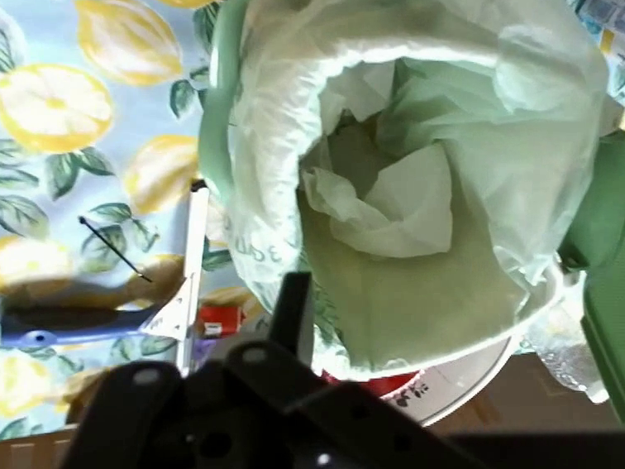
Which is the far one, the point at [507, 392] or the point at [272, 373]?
The point at [507, 392]
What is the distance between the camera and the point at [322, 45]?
0.280 metres
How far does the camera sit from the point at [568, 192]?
0.352 metres
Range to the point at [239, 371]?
0.112 metres
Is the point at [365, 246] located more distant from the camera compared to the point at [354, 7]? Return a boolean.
True
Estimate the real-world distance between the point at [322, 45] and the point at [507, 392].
1.254 metres
